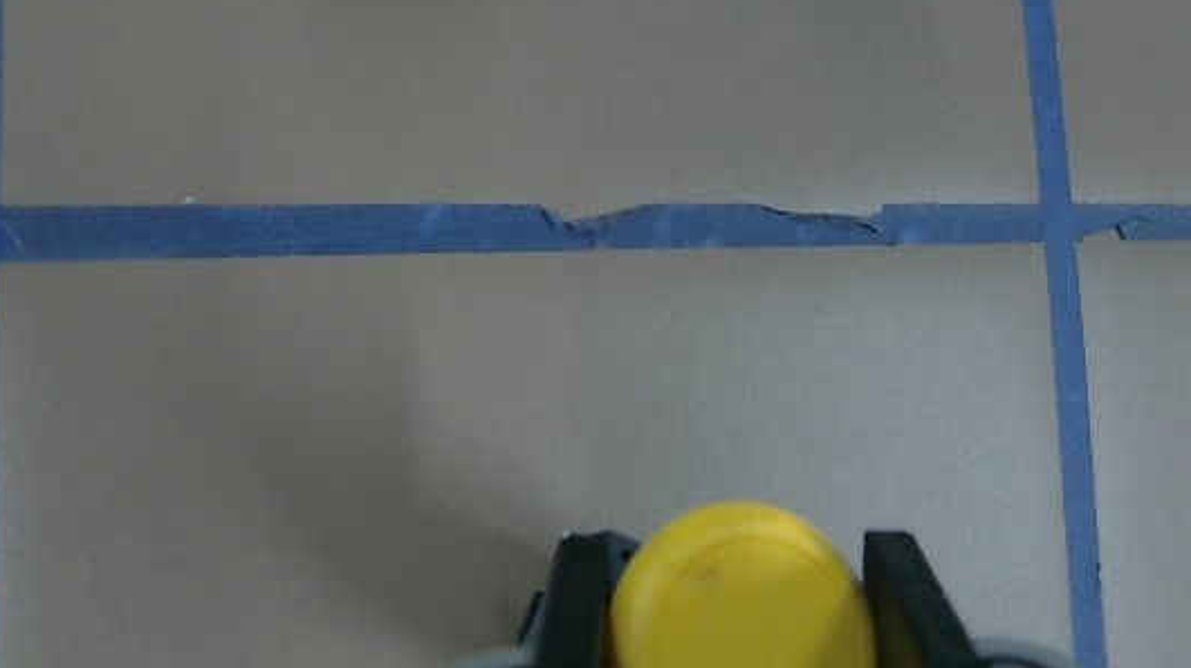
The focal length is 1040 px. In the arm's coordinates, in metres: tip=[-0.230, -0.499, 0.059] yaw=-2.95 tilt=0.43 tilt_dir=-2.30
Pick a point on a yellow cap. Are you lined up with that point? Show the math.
Yellow cap: at (745, 660)
Going straight down, the gripper lands at: (736, 604)
Gap right in the image ≈ -0.010 m
Gap up in the image ≈ -0.001 m
Image right, in the arm's axes = (cos(yaw), sin(yaw)) = (cos(-2.95), sin(-2.95)) = (-0.982, -0.190)
Image up, in the arm's axes = (-sin(yaw), cos(yaw)) = (0.190, -0.982)
Move = gap right · image right + gap up · image up = -0.010 · (-0.982, -0.190) + (-0.001) · (0.190, -0.982) = (0.010, 0.003) m
New position = tip + move = (-0.230, -0.499) + (0.010, 0.003) = (-0.220, -0.496) m
Distance to move = √(0.010² + 0.003²) = 0.010 m
Lined up (within 0.02 m)? 0.010 < 0.02, so yes
